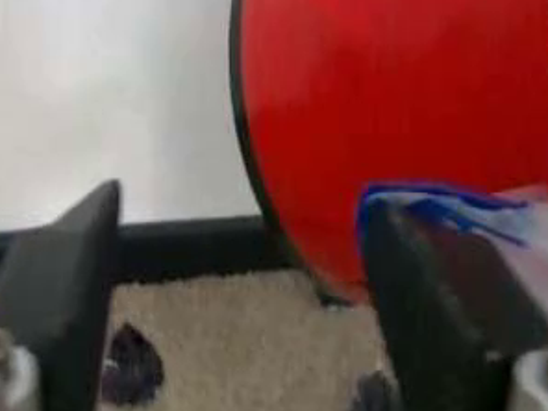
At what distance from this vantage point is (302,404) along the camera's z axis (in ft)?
1.612

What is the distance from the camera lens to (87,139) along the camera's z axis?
42.1 cm

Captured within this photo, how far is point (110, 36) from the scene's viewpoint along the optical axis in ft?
1.270

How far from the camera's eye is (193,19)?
403 mm

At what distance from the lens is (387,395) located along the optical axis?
52.1cm

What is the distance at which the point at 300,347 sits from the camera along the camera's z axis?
524mm

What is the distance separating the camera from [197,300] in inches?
20.22

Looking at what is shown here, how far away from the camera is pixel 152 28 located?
15.61 inches

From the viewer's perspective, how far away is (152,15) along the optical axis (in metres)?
0.391

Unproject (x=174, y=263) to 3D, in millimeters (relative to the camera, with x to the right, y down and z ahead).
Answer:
(-85, 37, 503)

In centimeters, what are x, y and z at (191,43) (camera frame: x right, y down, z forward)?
(-5.8, -8.3, 41.3)

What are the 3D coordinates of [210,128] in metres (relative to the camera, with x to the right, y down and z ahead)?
(-0.050, -0.044, 0.457)
